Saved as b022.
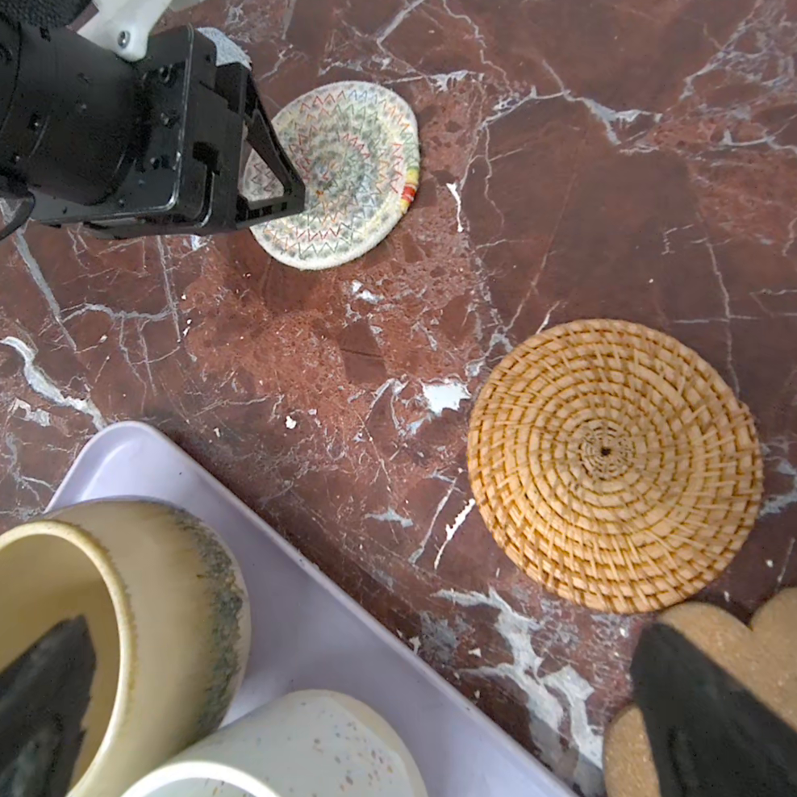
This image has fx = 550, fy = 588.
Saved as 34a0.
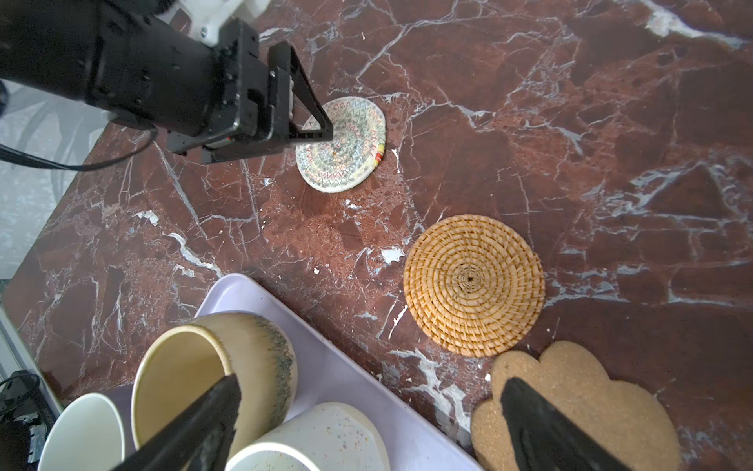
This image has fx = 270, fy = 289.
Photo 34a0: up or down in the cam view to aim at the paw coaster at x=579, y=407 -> Go down.
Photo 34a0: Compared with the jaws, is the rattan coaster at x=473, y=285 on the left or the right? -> Right, that's it.
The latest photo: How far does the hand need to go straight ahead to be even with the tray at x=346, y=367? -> Roughly 9.8 centimetres.
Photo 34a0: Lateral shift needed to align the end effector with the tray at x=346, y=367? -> Best guess: 1.5 centimetres to the left.
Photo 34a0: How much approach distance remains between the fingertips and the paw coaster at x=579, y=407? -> 4.9 centimetres in the pointing direction.
